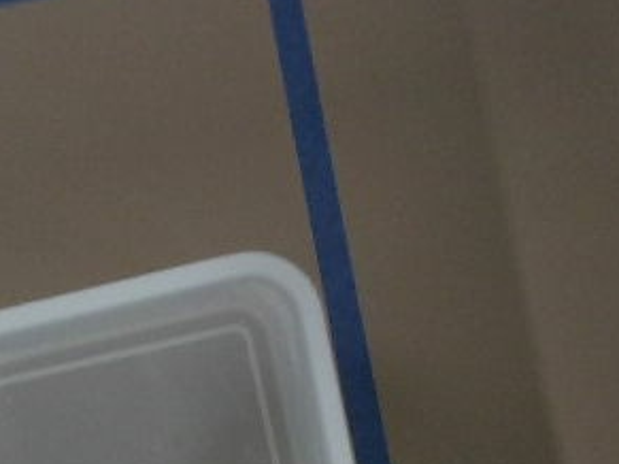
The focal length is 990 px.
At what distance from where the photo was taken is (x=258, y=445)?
0.295 m

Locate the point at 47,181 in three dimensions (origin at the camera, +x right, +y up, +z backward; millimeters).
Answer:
(-79, 15, -298)

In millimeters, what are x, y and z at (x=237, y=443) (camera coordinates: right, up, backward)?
(-22, -64, -295)

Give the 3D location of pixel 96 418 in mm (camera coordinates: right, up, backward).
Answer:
(-64, -56, -292)

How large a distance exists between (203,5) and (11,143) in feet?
0.234

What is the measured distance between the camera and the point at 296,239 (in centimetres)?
30.1

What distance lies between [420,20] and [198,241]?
0.311 feet

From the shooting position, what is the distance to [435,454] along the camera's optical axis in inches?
11.78

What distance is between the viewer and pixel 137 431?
0.293 m

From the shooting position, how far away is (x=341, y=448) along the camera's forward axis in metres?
0.196

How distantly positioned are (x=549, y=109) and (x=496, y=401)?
0.296 feet

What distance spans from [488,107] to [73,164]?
127 millimetres

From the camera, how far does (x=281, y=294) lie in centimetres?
20.1

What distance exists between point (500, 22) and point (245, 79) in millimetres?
79

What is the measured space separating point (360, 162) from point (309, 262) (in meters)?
0.034

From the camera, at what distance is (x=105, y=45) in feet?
0.986

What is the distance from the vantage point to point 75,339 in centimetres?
29.3

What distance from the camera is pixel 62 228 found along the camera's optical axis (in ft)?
0.975
